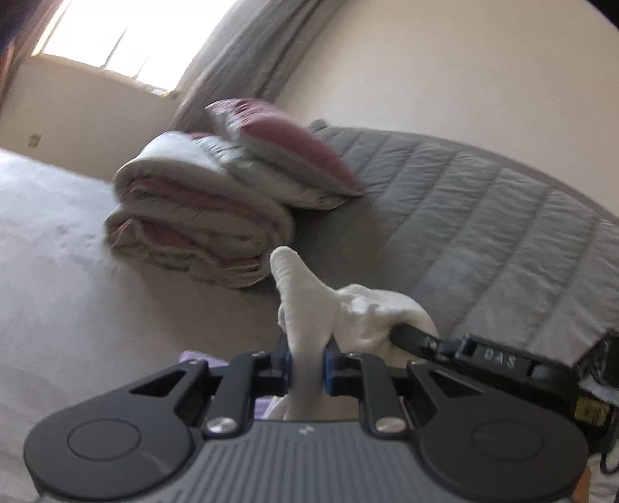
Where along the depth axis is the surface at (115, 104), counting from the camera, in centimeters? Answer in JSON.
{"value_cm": 148.0}

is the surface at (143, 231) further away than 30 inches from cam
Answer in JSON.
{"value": false}

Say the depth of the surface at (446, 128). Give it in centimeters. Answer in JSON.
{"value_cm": 76.4}

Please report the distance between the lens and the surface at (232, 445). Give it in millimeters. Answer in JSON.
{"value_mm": 52}

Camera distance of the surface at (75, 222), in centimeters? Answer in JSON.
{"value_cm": 59.6}

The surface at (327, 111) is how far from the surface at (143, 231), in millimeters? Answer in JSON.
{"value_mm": 1144}

